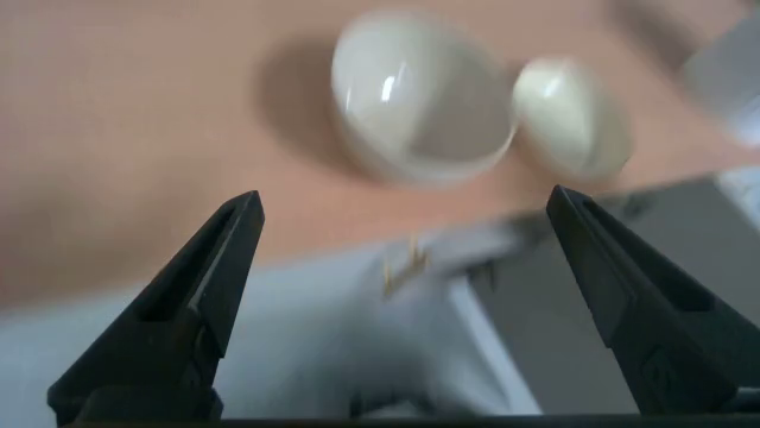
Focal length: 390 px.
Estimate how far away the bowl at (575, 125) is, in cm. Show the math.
Real span ≈ 13.7 cm
Opposite edges: (542, 59), (601, 178)
Apparent span = √((601 - 542)² + (178 - 59)²) = 133 px
Distance = focal length × real span / apparent span = 390 × 13.7 / 133 = 40.2 cm
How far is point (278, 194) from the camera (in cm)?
28.1
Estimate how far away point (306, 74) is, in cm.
33.3
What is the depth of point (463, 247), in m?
0.749
